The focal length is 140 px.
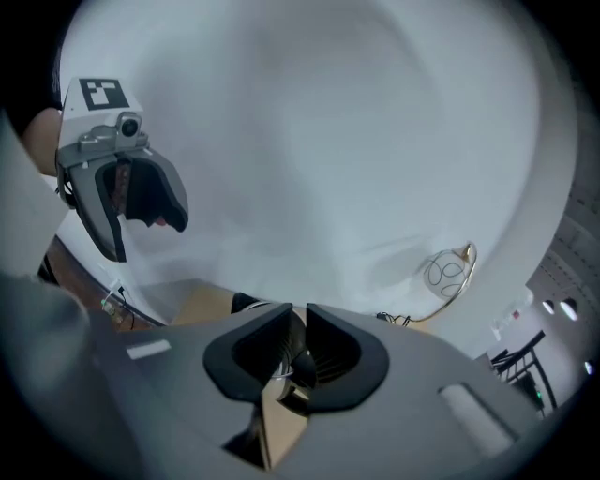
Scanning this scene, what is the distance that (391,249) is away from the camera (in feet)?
1.03

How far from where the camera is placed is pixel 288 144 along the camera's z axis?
0.20 m

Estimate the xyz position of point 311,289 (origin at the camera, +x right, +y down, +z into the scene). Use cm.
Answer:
(2.9, 14.7, 37.6)

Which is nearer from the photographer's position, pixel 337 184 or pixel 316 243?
pixel 337 184

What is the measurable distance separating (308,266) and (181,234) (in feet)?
1.06

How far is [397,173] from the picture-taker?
225mm

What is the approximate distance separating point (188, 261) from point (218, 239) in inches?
5.49

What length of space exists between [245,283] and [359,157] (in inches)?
15.55

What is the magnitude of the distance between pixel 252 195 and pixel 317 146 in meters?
0.14

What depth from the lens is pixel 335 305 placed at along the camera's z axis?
0.42 meters

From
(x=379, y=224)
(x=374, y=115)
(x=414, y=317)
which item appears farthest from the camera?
(x=414, y=317)

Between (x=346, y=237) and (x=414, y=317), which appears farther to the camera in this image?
(x=414, y=317)

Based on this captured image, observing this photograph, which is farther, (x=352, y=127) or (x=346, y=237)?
(x=346, y=237)

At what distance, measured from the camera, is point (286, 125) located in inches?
7.44

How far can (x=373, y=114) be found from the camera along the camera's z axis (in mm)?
175

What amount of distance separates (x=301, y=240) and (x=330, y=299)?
0.755 ft

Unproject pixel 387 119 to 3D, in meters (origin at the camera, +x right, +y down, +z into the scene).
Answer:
(0.146, -0.198, 0.177)

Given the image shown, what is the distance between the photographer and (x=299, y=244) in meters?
0.30

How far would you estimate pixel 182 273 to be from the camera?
34.9 centimetres

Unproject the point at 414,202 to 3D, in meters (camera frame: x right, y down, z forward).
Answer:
(0.245, -0.071, 0.254)

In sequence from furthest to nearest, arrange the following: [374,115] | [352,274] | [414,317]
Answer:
1. [414,317]
2. [352,274]
3. [374,115]

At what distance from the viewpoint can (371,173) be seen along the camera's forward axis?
228mm

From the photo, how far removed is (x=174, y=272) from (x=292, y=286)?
371 mm
